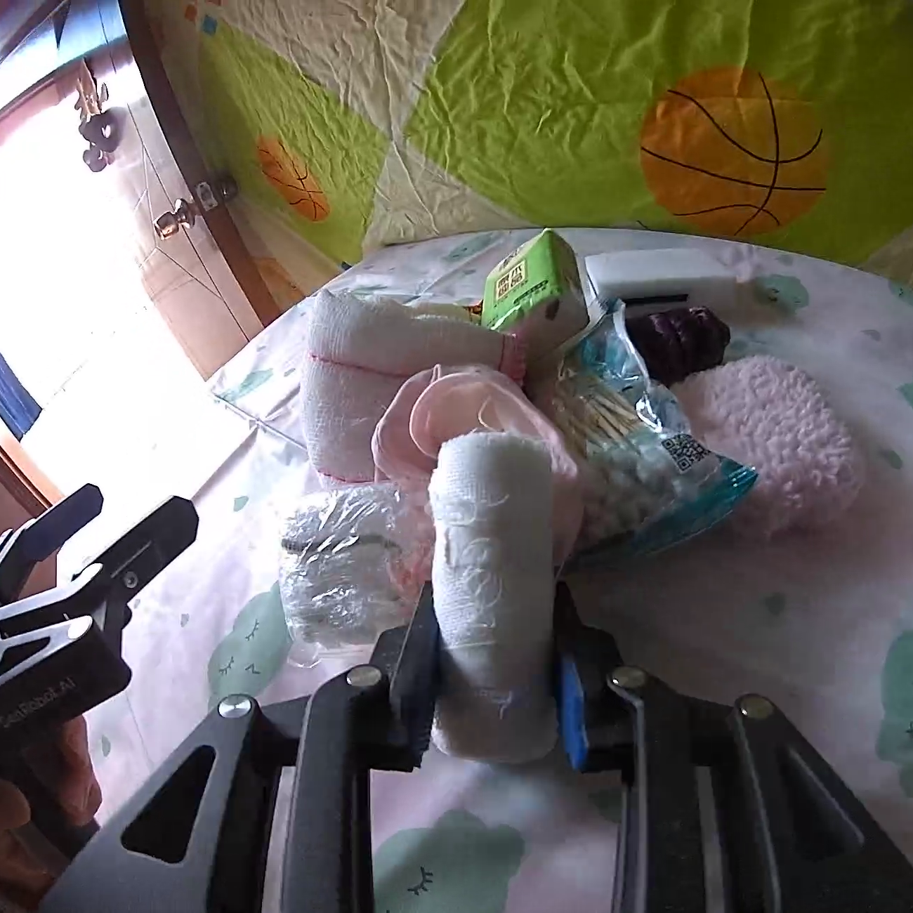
To drag the fluffy pink towel at (753, 410) away from the centre of the photo, which way should it be pulled, right or left?
a. right b. left

a.

Which side of the image, left or right, is nearer to the fluffy pink towel at (753, 410)?
a. left b. right

b.

